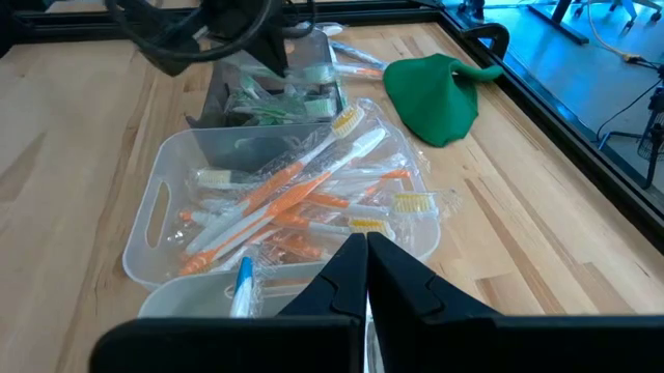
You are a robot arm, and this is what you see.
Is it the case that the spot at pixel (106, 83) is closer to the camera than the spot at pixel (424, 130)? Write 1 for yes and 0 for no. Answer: 0
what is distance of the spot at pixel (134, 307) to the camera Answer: Around 25.7cm.
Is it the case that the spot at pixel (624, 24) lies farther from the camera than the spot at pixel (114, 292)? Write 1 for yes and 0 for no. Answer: 1
